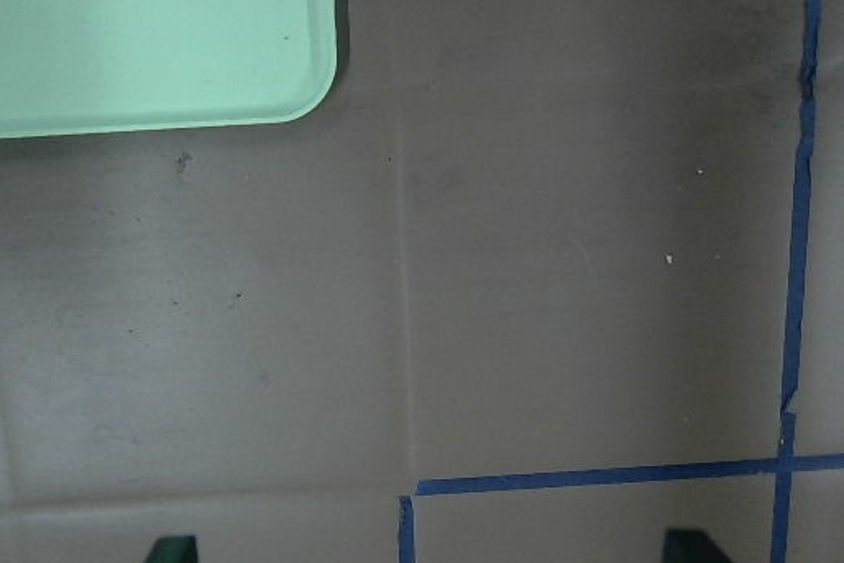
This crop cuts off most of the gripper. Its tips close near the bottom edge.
Q1. How far do the arm's fingertips sit from the pale green rectangular tray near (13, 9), in cm?
A1. 38.0 cm.

